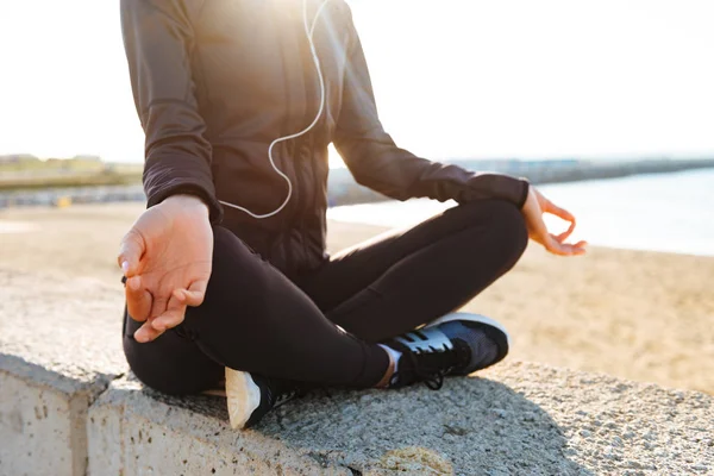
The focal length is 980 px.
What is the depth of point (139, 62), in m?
1.15
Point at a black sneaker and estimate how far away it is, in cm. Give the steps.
Position in the image: (449, 349)
Endpoints: (392, 377), (507, 332)
Size in the image = sqrt((507 - 392)**2 + (377 - 332)**2) = 123 px
Actual size ~ 16.7 cm
Depth = focal length * actual size / size in the image = 980 * 16.7 / 123 = 133.1 cm
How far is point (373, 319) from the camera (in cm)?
127.7
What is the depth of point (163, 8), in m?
1.17
